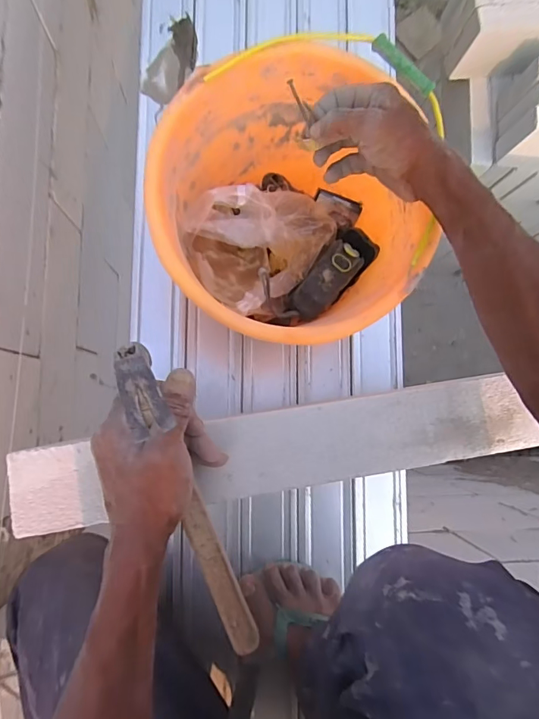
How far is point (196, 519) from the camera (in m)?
0.353
